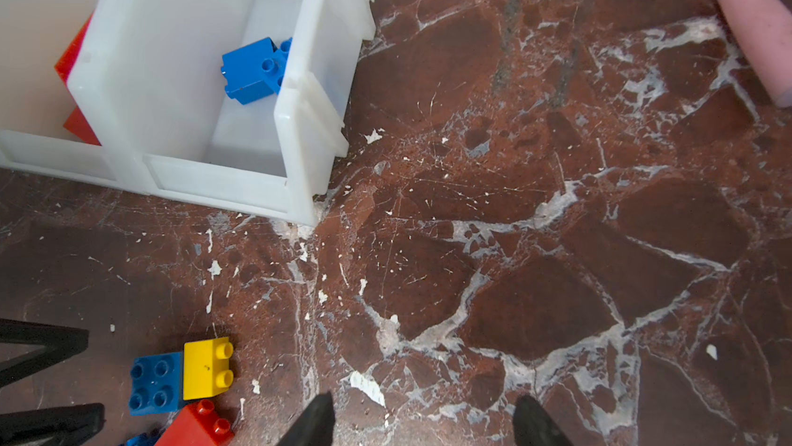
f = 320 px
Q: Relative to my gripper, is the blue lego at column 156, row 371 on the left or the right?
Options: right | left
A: left
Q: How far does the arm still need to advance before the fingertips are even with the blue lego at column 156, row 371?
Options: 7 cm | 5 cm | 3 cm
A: 7 cm
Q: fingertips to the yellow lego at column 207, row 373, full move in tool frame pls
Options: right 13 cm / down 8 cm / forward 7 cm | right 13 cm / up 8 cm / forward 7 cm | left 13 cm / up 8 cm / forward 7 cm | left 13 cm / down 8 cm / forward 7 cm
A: left 13 cm / down 8 cm / forward 7 cm
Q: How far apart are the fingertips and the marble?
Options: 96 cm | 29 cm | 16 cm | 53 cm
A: 16 cm
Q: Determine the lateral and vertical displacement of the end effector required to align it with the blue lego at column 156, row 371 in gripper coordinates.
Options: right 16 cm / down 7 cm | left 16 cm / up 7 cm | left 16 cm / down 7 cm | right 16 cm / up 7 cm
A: left 16 cm / down 7 cm
